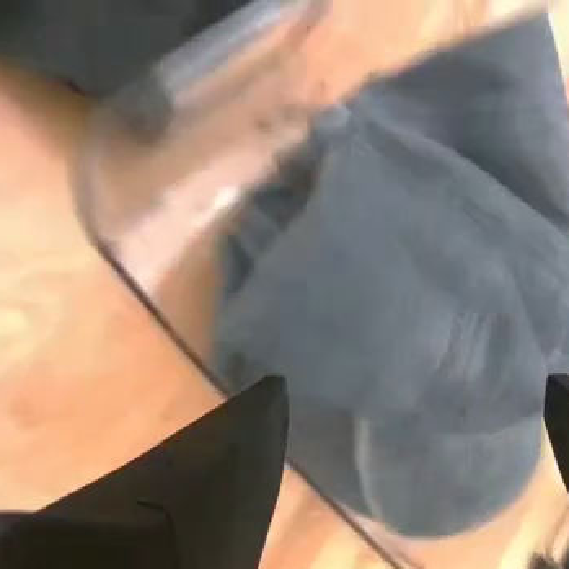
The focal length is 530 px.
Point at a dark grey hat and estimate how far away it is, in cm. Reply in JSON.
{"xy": [414, 276], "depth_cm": 18.4}
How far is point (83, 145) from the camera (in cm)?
24.3
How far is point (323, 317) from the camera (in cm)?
18.5
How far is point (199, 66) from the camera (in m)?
0.268
